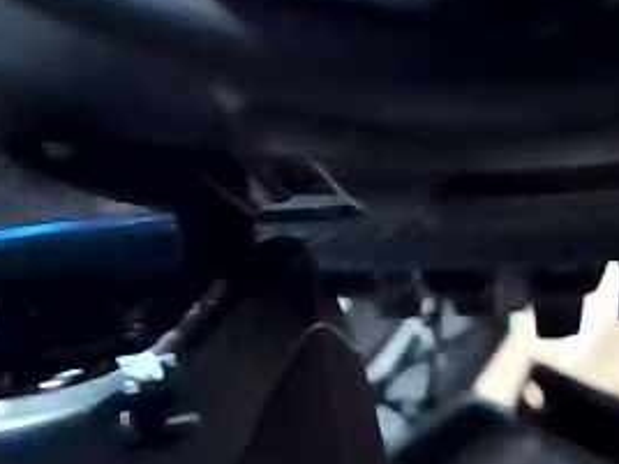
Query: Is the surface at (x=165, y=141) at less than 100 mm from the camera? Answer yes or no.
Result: yes
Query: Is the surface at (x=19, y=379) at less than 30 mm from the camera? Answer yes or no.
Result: no
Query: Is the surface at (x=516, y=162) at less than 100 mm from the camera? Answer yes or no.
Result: yes
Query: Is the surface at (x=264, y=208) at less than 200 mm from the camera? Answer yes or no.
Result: yes
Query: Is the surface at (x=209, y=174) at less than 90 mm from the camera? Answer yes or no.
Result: yes
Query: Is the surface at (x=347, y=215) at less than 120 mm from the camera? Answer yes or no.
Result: yes
